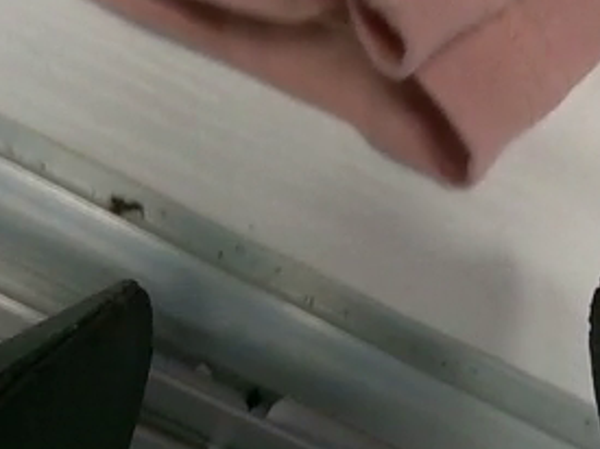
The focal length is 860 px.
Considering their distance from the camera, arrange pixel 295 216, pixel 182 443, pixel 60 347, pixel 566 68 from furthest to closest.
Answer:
pixel 182 443
pixel 295 216
pixel 566 68
pixel 60 347

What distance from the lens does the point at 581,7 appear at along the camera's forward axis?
0.500 ft

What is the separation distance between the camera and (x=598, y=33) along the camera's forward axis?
15.6 centimetres

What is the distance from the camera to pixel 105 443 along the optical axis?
0.13m

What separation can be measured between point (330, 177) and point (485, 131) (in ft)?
0.12

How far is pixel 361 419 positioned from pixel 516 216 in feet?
0.20

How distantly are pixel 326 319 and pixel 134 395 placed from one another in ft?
0.18

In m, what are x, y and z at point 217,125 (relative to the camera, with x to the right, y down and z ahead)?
(-0.016, -0.020, 0.173)

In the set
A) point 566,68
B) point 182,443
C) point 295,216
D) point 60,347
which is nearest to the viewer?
point 60,347

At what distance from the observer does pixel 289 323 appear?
18.8 centimetres

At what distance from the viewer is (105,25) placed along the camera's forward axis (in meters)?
0.17

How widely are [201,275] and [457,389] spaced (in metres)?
0.06

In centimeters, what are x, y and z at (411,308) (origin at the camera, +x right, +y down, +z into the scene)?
(2.4, 1.8, 18.2)

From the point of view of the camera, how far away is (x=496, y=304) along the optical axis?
7.11 inches

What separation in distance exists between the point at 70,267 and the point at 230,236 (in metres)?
0.04

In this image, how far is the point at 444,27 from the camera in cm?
13.5

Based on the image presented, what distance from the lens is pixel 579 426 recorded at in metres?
0.19

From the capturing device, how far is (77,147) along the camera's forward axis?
0.18 m

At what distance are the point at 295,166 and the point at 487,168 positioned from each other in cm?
3.9

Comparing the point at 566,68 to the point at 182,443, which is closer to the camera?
the point at 566,68

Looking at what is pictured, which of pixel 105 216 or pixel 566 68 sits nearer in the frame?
pixel 566 68

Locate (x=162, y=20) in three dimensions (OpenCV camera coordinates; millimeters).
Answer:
(-26, -39, 166)
